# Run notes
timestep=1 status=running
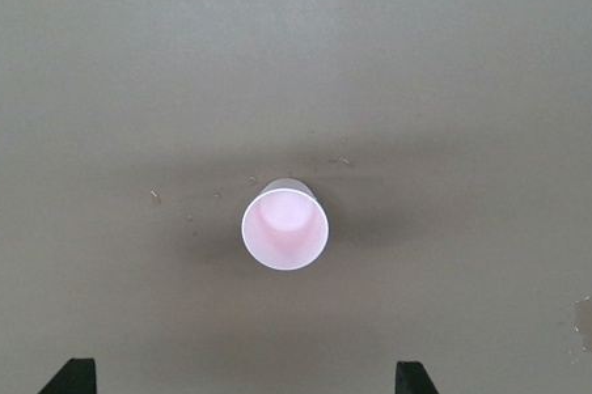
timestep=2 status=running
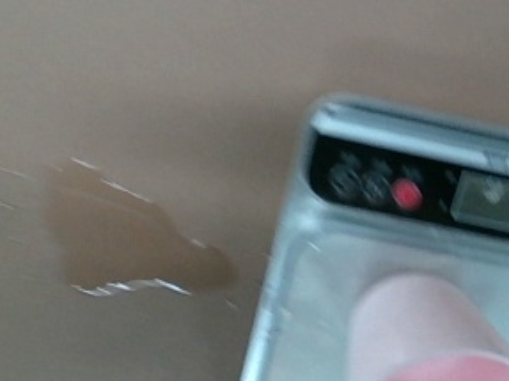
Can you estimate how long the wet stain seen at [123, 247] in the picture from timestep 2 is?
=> around 3.5 inches
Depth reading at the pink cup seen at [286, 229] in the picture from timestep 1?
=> Maybe 21.0 inches.
